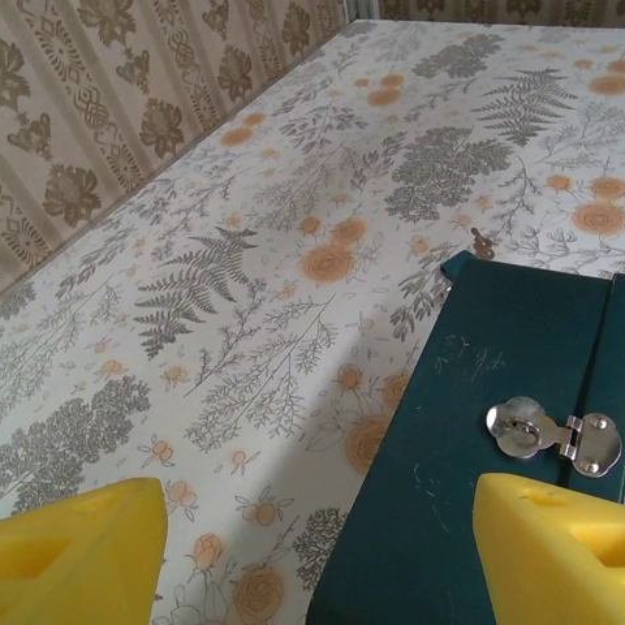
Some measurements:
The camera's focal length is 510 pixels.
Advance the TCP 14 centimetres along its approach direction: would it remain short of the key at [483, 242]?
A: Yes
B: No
A

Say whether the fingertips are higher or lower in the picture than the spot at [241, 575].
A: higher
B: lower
A

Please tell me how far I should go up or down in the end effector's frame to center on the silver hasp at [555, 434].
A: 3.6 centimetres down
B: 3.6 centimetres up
A

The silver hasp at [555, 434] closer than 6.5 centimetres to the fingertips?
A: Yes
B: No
B

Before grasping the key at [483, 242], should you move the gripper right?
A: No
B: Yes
B

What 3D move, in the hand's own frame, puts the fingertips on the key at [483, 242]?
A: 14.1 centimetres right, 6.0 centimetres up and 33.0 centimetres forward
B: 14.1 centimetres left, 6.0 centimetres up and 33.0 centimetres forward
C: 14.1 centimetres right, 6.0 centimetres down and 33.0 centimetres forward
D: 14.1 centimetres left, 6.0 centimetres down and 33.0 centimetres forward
C

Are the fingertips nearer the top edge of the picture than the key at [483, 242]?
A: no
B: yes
A

